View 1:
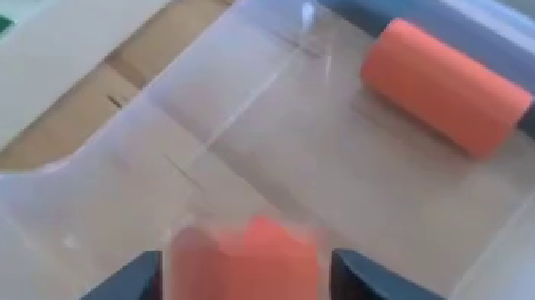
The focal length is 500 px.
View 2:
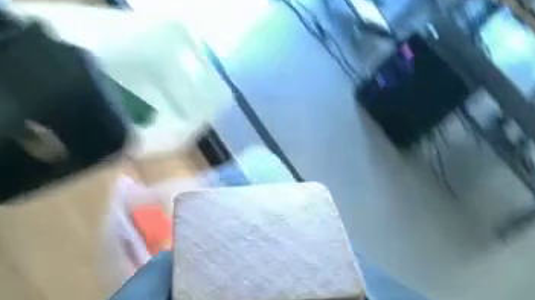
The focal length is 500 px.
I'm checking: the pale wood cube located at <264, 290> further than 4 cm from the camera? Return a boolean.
True

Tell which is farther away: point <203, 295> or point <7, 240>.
Point <7, 240>

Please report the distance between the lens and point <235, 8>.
293.4 cm

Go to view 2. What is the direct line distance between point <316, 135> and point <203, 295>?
245.2 cm

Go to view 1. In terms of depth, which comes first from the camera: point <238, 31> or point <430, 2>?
Point <430, 2>

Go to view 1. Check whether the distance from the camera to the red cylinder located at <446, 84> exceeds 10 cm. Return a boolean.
True

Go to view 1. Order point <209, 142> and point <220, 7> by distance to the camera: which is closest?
Point <209, 142>

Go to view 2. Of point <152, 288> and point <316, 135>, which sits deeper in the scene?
Point <316, 135>

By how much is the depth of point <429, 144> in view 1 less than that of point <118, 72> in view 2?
33.2 cm

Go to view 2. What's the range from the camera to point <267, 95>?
249.7 cm

